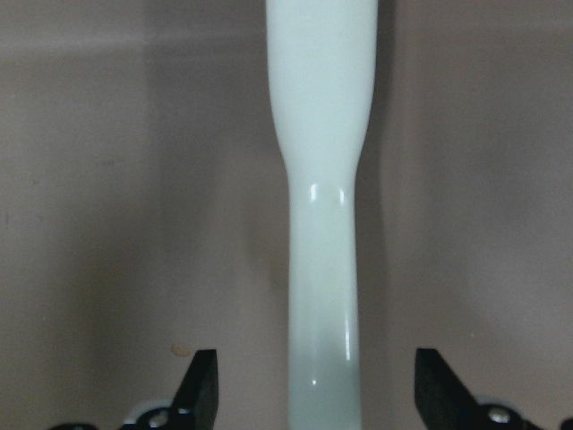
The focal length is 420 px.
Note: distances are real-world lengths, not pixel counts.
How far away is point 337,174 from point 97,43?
0.134 m

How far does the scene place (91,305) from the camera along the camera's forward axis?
0.210 meters

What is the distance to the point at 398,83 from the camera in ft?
0.654

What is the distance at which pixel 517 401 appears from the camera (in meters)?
0.224

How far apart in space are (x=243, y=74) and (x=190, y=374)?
0.442ft

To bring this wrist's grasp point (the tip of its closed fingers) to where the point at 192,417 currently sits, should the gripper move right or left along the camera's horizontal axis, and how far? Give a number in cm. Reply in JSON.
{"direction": "left", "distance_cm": 3.8}

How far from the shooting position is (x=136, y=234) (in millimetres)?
206

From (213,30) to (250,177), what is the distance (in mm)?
71

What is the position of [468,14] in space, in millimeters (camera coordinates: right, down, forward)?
(85, -96, 196)

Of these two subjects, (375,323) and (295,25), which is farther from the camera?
(375,323)

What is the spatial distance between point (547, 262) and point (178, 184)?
0.629ft

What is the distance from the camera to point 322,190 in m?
0.145

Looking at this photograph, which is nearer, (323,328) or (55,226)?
(323,328)

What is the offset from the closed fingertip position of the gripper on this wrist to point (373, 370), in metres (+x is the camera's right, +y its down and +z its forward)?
(0.032, 0.024, 0.059)

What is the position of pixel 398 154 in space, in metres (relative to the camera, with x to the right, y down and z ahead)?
(0.054, -0.031, 0.204)

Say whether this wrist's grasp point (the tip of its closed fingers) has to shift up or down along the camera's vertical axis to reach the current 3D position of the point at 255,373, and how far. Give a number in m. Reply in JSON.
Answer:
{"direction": "down", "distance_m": 0.024}

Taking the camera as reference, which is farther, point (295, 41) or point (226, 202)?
point (226, 202)

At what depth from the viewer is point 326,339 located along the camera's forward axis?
0.472ft

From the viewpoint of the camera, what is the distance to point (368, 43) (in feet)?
0.475

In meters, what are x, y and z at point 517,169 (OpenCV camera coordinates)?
(0.114, -0.023, 0.207)

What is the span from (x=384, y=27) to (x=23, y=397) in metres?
0.260

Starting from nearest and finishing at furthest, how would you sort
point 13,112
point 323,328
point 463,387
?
point 463,387 < point 323,328 < point 13,112

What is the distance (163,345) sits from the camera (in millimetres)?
214

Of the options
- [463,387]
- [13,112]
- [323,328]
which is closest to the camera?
[463,387]

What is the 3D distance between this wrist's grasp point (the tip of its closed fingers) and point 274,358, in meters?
0.062

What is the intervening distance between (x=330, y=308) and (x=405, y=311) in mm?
87

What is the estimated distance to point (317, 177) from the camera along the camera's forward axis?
0.144 m
